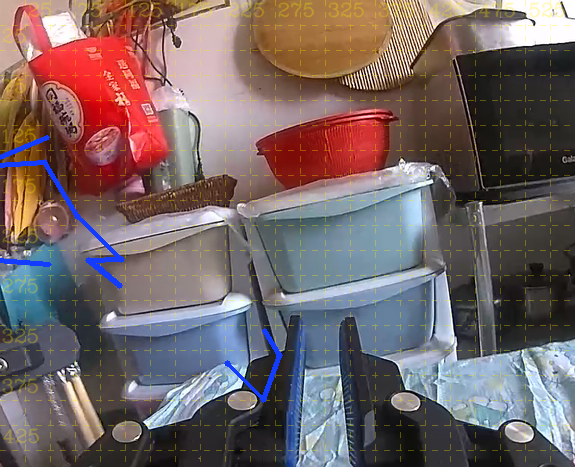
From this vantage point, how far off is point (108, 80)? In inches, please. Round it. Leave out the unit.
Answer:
30
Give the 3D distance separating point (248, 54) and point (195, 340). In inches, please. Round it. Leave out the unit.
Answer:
30
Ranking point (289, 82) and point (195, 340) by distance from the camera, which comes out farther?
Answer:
point (289, 82)
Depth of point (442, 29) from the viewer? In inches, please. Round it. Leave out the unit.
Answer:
25
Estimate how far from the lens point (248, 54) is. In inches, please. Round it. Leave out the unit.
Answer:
38
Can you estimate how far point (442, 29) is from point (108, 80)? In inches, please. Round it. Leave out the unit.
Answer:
30
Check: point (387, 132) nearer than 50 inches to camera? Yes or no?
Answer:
Yes.
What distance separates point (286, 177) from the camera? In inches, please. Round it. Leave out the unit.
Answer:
29
